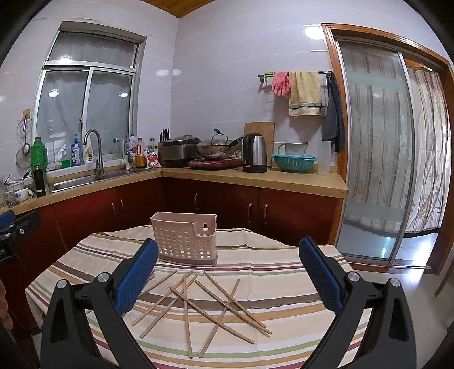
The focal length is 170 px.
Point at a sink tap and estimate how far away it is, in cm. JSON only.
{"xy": [100, 167], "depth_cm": 109.7}
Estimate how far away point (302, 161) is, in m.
0.94
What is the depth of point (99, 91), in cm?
113.4
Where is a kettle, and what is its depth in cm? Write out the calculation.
Position in the image: (254, 146)
Opposite edges: (242, 152), (266, 152)
Size in pixels = 266 - 242 = 24 px
Physical size ~ 13.9 cm
Depth = focal length * physical size / size in pixels = 170 * 13.9 / 24 = 98.5 cm
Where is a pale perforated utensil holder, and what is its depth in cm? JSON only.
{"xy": [185, 237], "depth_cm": 45.4}
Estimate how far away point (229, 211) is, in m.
0.93
